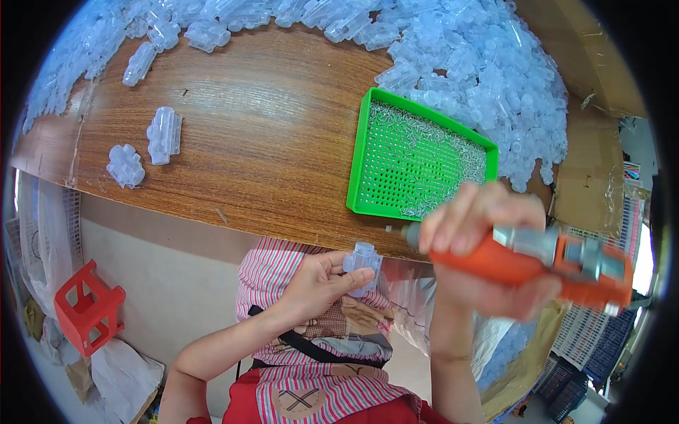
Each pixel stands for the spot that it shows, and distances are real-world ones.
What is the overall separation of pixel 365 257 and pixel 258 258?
0.648ft

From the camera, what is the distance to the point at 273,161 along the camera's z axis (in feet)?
0.79

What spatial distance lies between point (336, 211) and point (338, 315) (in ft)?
0.63

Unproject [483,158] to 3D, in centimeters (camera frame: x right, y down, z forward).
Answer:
(25.5, -11.0, 29.3)

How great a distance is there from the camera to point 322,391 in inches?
7.60

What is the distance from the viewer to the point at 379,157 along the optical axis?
0.26 metres

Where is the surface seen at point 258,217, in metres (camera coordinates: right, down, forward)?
(-0.089, -0.007, 0.246)

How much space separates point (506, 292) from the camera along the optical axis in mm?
96

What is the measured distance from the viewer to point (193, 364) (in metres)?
0.20

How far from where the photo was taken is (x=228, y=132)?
8.58 inches

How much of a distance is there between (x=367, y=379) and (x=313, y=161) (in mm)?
281

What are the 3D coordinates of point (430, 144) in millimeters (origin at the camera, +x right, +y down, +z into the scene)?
(135, -109, 267)

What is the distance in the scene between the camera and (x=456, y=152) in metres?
0.28

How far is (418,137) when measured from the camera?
0.26 m

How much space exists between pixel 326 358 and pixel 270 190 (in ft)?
0.90

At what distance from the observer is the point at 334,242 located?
273 millimetres

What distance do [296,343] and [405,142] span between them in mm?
344
